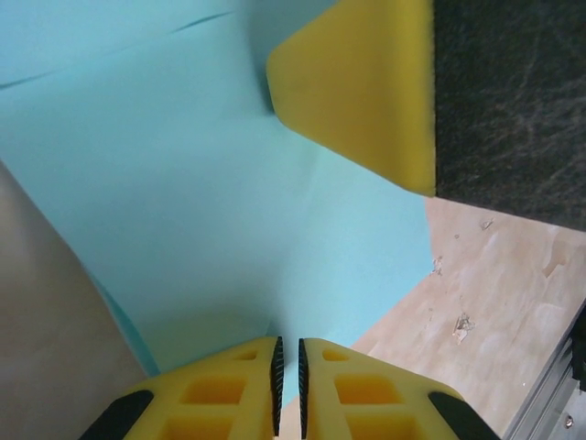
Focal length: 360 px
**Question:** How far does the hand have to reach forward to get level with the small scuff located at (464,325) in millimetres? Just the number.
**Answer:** 53

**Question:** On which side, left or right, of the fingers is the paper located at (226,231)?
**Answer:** left

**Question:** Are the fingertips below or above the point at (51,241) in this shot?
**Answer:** below

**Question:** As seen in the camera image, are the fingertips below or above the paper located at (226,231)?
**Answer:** below

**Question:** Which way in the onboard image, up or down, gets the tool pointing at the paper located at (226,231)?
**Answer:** up

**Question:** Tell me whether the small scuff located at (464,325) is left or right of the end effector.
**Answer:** right

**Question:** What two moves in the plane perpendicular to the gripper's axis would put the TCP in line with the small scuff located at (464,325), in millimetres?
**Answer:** 77 right; 38 down

